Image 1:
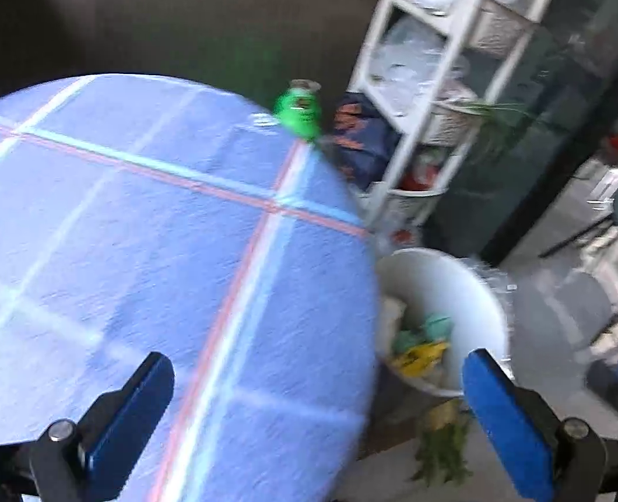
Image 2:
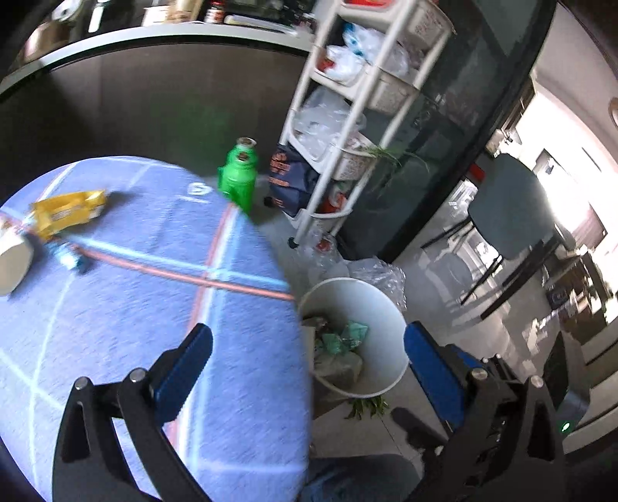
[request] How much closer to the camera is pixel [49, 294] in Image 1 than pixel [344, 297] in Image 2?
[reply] 21.5 cm
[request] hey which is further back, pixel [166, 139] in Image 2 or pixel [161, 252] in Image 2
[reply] pixel [166, 139] in Image 2
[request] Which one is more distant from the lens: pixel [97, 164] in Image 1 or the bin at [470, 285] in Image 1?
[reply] the bin at [470, 285] in Image 1
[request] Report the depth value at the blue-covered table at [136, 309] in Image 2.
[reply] roughly 16.0 cm
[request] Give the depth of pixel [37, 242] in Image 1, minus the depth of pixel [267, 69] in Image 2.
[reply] -53.9 cm
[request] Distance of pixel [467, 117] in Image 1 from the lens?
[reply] roughly 78.9 cm
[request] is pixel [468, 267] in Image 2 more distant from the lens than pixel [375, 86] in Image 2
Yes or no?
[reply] yes
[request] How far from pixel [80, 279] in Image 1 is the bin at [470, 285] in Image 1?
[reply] roughly 43.9 cm
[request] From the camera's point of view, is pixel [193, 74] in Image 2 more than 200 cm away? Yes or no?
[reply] no
